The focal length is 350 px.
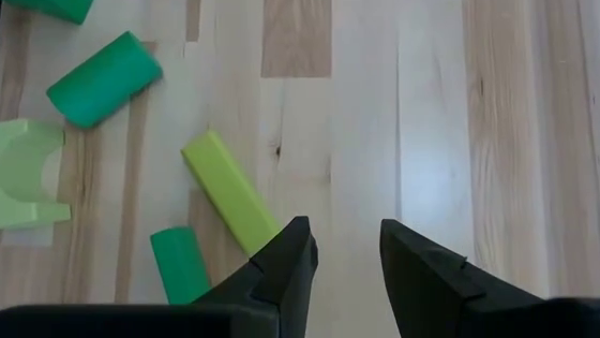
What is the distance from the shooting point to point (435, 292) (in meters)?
0.065

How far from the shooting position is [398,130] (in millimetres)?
219

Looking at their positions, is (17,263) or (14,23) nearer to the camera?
(17,263)

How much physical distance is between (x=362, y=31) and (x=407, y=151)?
85 mm

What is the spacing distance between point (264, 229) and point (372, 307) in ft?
0.261

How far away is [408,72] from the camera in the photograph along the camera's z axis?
224 millimetres

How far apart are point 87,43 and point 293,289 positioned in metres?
0.250

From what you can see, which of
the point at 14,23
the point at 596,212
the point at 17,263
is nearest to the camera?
the point at 596,212

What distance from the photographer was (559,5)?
22.3 centimetres

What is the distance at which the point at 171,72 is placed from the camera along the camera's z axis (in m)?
0.235

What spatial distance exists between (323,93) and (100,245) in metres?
0.170

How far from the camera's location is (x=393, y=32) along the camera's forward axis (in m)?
0.228

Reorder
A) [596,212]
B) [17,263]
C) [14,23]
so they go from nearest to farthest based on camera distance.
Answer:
[596,212] < [17,263] < [14,23]

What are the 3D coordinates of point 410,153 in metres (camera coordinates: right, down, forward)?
(0.070, -0.009, 0.216)

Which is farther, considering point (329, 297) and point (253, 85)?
point (253, 85)

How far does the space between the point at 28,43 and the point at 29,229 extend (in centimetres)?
12.6

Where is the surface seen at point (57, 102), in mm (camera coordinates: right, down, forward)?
(-141, -39, 208)

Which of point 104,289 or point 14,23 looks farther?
point 14,23

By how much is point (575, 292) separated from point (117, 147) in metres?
0.297

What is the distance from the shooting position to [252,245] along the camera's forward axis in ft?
0.664

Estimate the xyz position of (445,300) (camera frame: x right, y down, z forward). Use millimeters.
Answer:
(26, 24, 62)

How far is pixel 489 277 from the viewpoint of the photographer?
6.6cm

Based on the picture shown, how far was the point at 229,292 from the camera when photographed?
6.2 cm
